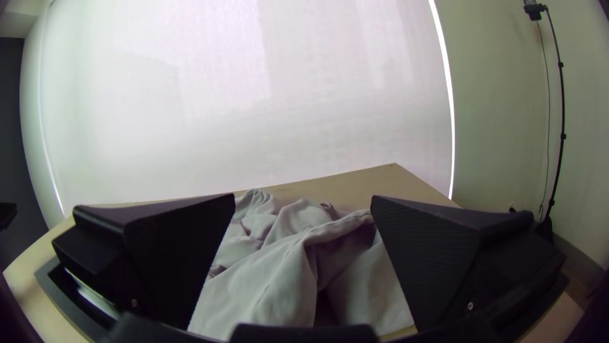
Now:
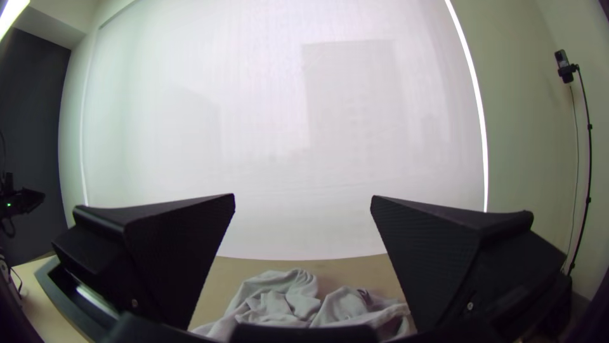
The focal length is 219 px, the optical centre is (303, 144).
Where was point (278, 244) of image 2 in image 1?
[235, 173]
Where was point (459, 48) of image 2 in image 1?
out of view
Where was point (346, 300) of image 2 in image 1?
[305, 210]
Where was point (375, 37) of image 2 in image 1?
out of view
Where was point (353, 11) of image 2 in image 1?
out of view
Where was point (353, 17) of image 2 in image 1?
out of view
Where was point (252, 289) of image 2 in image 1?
hidden
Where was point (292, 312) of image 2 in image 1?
[248, 235]
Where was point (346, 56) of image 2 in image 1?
out of view
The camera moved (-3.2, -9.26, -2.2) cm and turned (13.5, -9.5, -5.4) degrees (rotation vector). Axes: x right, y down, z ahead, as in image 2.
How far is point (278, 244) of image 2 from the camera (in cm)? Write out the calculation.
In image 1: (235, 173)
Lens distortion: too large to triangulate
Estimated depth ≈ 59.8 cm
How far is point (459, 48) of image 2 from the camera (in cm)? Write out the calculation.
In image 1: out of view, so can't triangulate
Estimated depth ≈ 57.6 cm
